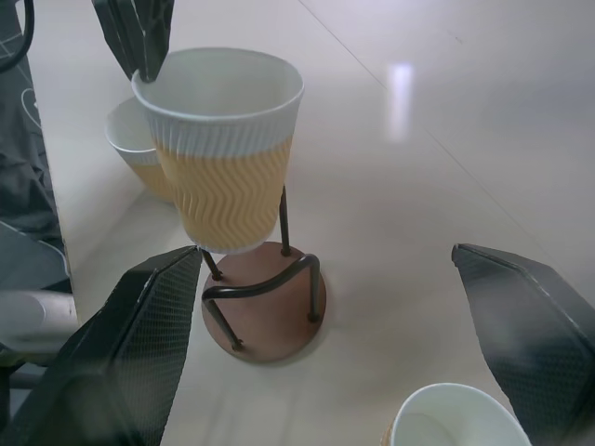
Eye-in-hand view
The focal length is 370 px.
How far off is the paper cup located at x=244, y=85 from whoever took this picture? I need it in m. 0.191
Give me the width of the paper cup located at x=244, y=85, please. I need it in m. 0.063
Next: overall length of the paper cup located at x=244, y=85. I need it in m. 0.100
